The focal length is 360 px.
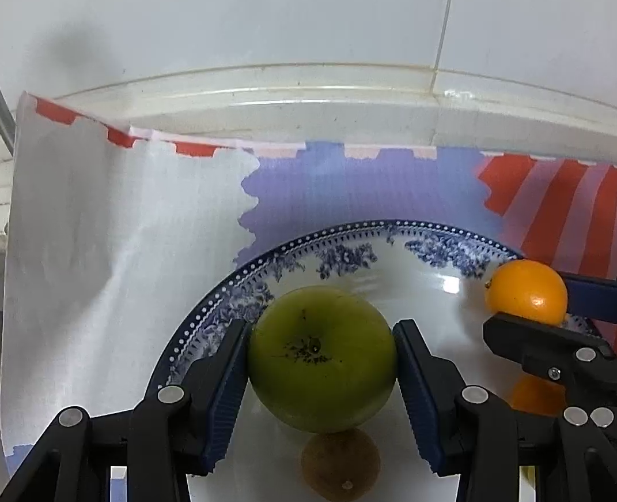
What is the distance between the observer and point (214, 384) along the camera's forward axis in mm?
82

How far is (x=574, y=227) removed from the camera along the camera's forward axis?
19.4 centimetres

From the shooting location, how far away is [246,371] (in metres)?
0.106

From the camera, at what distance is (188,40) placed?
0.571 ft

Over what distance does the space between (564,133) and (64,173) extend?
32.7 cm

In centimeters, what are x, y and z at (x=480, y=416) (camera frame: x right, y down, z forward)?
(3.8, 3.7, 6.6)

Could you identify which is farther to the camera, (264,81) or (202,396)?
(264,81)

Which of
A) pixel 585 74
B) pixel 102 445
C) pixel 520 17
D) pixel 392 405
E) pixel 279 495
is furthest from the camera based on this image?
pixel 585 74

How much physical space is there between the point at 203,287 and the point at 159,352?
41 millimetres

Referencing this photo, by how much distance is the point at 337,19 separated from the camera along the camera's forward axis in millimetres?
169

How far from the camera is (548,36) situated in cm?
16.3

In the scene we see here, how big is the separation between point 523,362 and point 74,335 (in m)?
0.208

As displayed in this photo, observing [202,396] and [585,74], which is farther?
[585,74]

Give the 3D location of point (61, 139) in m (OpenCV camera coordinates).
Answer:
(-0.119, -0.052, 0.133)

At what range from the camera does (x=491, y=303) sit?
0.129 metres

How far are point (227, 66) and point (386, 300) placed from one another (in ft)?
0.536

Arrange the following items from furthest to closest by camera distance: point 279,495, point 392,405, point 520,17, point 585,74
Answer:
point 585,74 > point 520,17 > point 392,405 > point 279,495

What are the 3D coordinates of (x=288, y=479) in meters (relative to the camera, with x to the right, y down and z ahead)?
(-0.008, 0.086, 0.114)

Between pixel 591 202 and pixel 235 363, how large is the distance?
0.274m

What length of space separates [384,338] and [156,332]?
117 millimetres

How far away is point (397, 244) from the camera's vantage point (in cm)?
17.3

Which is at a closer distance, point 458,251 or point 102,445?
point 102,445

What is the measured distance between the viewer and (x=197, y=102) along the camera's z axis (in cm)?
19.9
